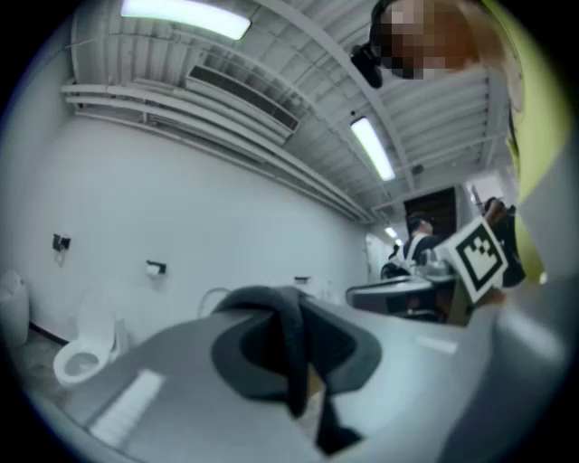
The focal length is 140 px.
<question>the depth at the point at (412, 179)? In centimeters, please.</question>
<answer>181.8</answer>
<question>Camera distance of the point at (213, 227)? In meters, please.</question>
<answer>1.353</answer>
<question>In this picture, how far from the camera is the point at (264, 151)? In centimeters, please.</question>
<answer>152.5</answer>
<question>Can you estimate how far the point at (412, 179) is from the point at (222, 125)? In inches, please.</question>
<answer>115.5</answer>
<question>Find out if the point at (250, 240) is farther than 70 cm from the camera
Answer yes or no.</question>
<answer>Yes</answer>
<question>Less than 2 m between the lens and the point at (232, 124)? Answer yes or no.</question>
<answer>Yes</answer>
